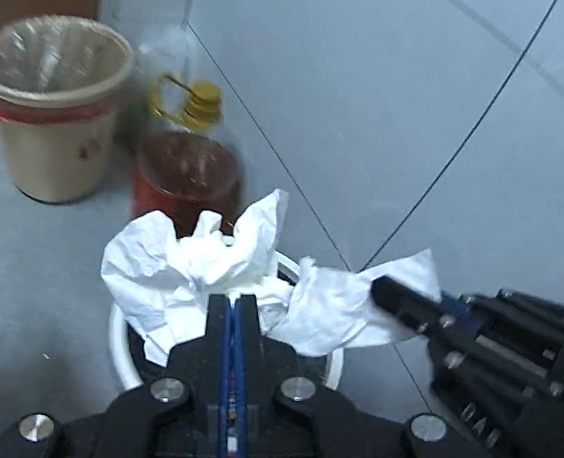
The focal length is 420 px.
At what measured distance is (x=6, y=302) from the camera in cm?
59.0

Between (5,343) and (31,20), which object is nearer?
(5,343)

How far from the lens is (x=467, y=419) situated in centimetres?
13.5

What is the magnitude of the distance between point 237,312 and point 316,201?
1.329 ft

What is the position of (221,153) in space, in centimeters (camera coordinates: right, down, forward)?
(-9.2, -11.7, 64.0)

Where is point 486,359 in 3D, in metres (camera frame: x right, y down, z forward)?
(0.087, 0.056, 0.158)

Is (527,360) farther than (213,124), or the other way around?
(213,124)

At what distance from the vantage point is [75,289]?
658 millimetres

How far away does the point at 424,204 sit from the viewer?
376 mm

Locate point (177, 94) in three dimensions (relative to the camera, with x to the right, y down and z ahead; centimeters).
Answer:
(-14.0, -18.2, 54.0)

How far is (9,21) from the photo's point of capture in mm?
702

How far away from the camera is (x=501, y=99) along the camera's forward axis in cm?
28.7

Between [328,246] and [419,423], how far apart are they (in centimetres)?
44.1

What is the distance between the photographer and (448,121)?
1.099ft

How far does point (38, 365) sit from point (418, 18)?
68.3cm

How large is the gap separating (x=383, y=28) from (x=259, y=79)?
244mm

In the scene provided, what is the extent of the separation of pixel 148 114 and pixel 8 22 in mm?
405

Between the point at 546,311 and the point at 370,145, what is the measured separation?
26.8cm

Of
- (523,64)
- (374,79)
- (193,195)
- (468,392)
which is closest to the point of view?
(468,392)

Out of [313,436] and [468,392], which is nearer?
[313,436]

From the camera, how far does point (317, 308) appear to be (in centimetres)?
23.4

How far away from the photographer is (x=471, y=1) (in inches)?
11.14

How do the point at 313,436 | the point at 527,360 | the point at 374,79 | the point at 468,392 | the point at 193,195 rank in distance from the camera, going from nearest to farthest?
the point at 313,436, the point at 468,392, the point at 527,360, the point at 374,79, the point at 193,195
